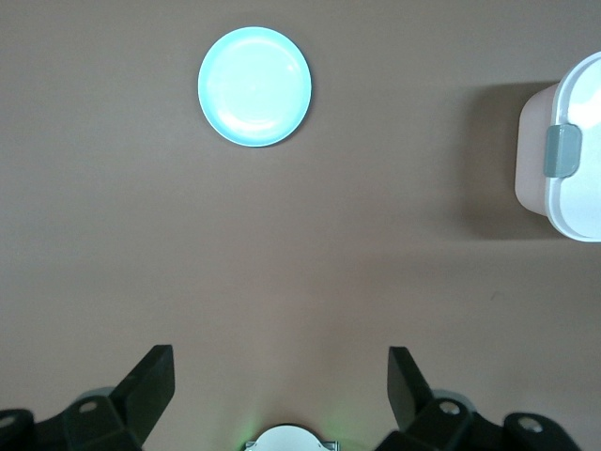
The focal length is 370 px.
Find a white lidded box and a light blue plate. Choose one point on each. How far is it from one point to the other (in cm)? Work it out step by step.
White lidded box: pixel (564, 159), depth ≈ 45.3 cm
Light blue plate: pixel (254, 86), depth ≈ 59.8 cm
Gap in the image plane ≈ 43.4 cm
Depth gap = 59.8 - 45.3 = 14.5 cm
Total distance = √(gap in the image plane² + depth gap²) = √(43.4² + 14.5²) = 45.8 cm
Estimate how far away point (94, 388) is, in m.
0.721
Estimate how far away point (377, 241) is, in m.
0.643
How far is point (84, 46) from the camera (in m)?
0.605
